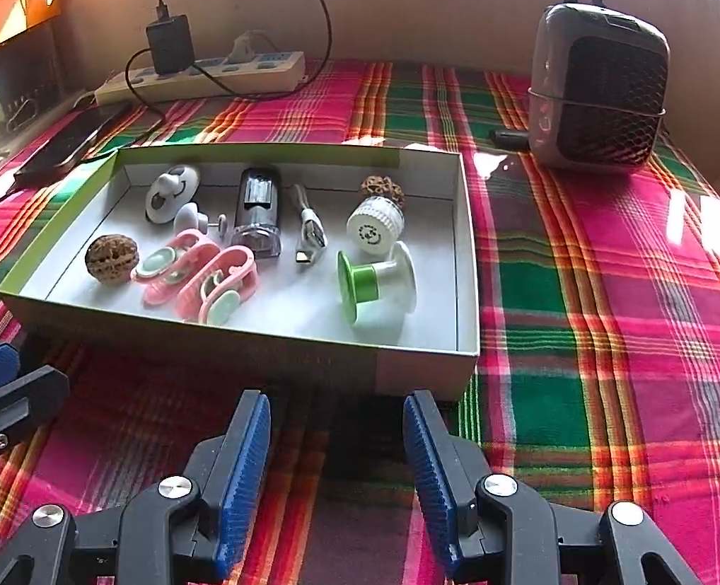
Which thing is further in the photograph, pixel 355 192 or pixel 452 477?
pixel 355 192

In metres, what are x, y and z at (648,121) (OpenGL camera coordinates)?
(0.224, 0.131, -0.263)

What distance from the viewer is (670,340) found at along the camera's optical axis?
19.7 cm

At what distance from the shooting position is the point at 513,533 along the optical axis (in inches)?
2.55

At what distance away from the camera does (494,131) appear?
1.121ft

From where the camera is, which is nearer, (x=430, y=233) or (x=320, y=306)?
(x=320, y=306)

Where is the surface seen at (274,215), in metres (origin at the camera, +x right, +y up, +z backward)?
(-0.047, 0.043, -0.236)

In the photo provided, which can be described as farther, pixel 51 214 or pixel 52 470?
pixel 51 214

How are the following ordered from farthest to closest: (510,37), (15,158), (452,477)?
(510,37) > (15,158) > (452,477)

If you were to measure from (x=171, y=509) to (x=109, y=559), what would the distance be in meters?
0.017

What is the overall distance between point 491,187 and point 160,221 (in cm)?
22.4

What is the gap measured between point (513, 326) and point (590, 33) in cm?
21.0

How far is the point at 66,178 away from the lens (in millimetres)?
315

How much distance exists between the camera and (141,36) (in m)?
0.476

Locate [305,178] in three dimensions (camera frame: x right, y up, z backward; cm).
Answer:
(-3.4, 7.4, -27.4)

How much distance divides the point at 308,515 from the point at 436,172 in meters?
0.204

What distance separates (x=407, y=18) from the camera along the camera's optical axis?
0.450 m

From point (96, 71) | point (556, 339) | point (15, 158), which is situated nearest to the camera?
point (556, 339)

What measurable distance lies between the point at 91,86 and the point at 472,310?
2.182 ft

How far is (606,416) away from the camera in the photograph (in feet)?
0.560

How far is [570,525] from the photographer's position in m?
0.070

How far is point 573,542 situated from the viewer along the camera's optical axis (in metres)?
0.065

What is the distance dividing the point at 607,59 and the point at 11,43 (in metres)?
0.656
